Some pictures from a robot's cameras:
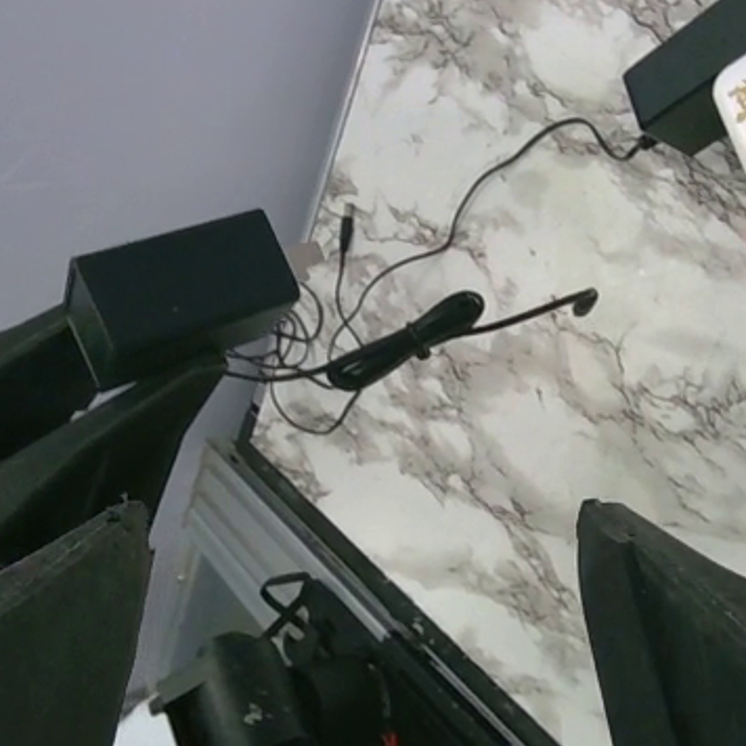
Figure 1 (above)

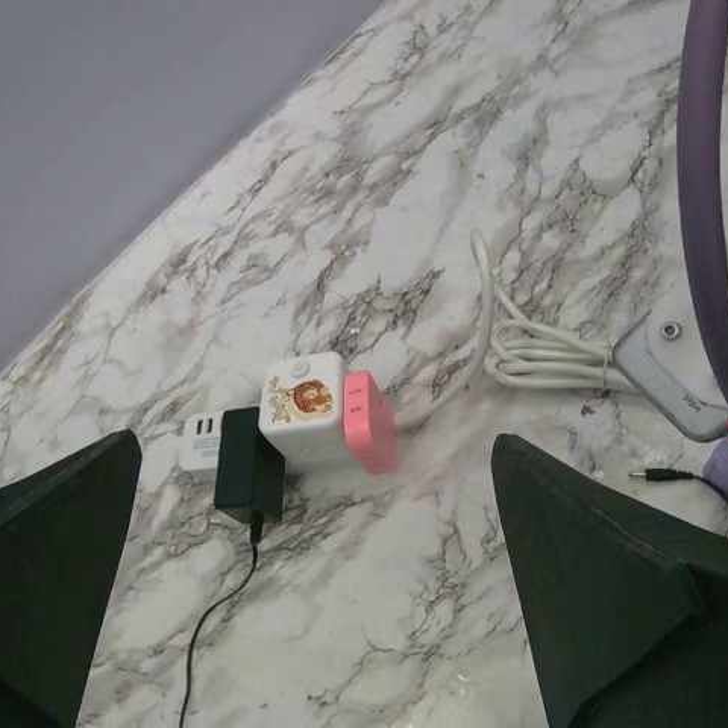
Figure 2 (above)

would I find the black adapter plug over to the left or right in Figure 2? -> Left
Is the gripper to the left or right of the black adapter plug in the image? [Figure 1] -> Left
